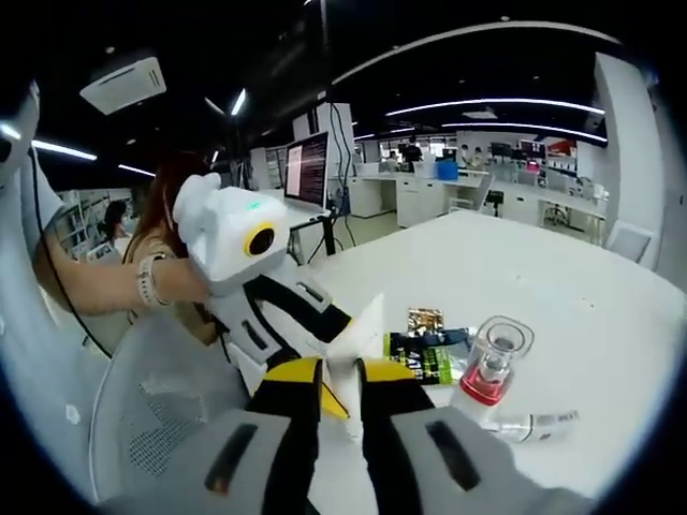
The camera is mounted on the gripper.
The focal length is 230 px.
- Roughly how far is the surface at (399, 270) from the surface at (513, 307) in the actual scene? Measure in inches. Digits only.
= 11.5
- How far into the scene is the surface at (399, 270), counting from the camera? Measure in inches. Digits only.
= 21.7
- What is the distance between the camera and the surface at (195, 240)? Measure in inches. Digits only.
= 5.3
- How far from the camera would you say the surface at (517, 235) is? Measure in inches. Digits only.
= 26.4
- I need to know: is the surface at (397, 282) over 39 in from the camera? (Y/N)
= N
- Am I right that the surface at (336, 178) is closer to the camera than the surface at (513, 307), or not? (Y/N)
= N
